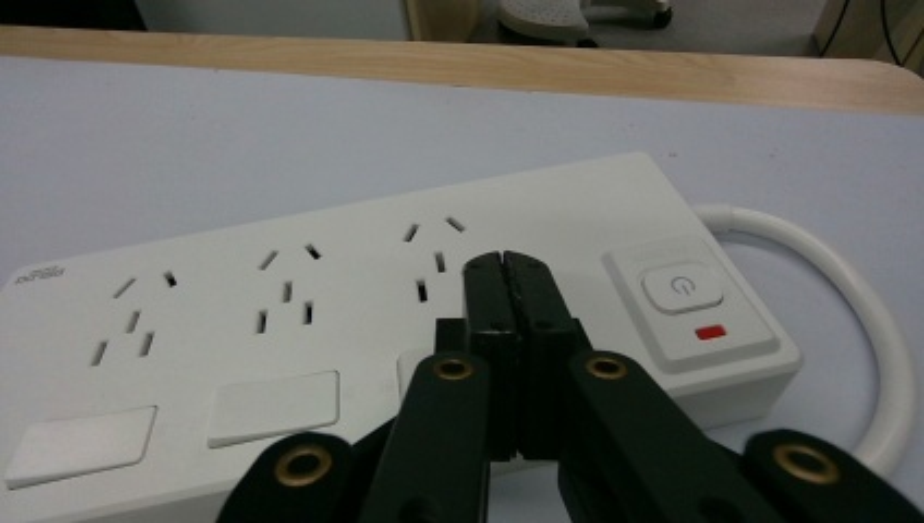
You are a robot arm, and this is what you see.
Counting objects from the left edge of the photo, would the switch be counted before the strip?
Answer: no
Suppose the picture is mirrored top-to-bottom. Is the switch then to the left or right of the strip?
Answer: right
